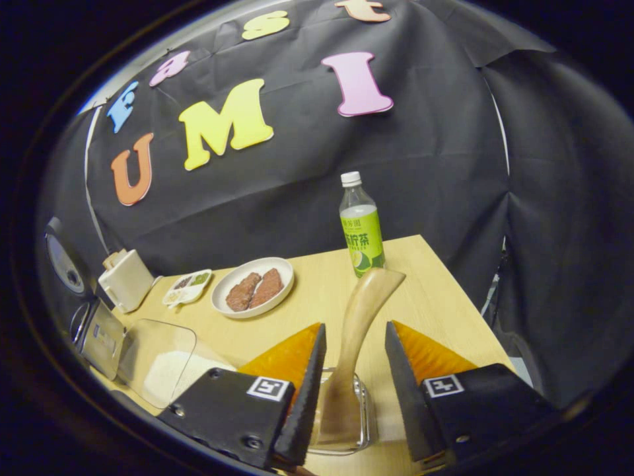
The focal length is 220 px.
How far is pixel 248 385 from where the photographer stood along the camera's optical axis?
64mm

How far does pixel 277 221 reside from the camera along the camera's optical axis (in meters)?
0.697

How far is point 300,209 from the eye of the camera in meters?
0.671

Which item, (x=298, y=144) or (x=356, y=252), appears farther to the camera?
(x=298, y=144)

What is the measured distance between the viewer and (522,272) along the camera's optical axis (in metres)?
0.478

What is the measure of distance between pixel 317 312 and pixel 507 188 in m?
0.733

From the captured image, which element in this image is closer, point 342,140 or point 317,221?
point 342,140

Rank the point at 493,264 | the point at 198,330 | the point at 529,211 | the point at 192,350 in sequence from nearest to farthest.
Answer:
1. the point at 192,350
2. the point at 198,330
3. the point at 529,211
4. the point at 493,264

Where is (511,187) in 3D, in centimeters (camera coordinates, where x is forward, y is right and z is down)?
(46.2, 63.8, -20.4)

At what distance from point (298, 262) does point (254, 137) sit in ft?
1.555

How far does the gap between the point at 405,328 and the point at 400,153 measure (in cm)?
57.9

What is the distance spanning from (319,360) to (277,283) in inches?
13.68

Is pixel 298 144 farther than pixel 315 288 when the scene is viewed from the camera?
Yes

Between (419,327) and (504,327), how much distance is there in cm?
83.4

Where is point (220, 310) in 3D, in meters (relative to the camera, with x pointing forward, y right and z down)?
(0.379, -0.203, 0.163)

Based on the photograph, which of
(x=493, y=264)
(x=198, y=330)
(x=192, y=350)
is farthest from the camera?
(x=493, y=264)

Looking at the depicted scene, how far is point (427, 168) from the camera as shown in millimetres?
538

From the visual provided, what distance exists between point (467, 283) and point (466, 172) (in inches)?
19.61

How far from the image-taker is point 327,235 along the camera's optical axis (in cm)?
69.7

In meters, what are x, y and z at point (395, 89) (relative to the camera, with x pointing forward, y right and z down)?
(0.457, 0.210, -0.519)

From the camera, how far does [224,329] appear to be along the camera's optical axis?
34.8 centimetres

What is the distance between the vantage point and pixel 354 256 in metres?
0.358

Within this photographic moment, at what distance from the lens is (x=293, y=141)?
0.590 metres
